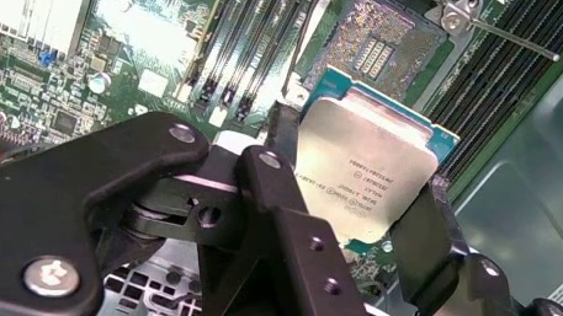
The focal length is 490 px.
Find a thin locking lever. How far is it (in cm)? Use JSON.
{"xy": [513, 36], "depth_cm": 24.3}
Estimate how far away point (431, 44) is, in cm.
24.5
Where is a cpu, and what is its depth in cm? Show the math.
Pixel: (372, 170)
Edges: (296, 131), (414, 198)
Span in the image = sqrt((414 - 296)**2 + (198 - 131)**2) = 136 px
Actual span ~ 4.2 cm
Depth = focal length * actual span / span in the image = 490 * 4.2 / 136 = 15.1 cm
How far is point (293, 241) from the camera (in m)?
0.083
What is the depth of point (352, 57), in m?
0.248
